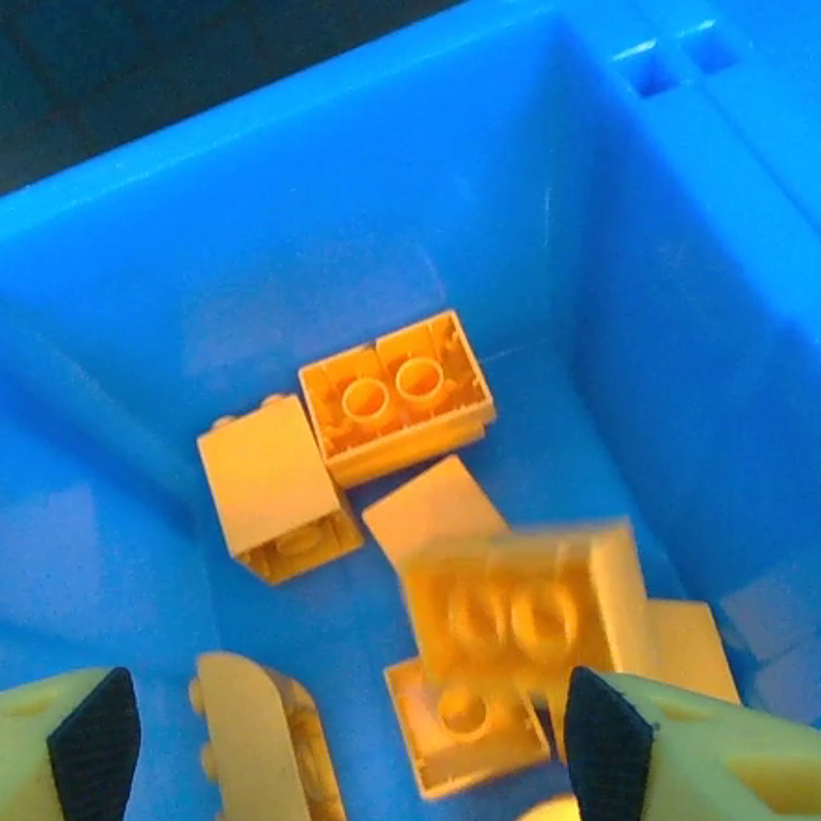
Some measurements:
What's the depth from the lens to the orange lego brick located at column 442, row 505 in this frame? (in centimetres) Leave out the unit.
20
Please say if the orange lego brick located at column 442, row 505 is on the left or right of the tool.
right
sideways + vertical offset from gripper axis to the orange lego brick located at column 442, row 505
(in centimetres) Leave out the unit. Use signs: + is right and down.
(2, 3)
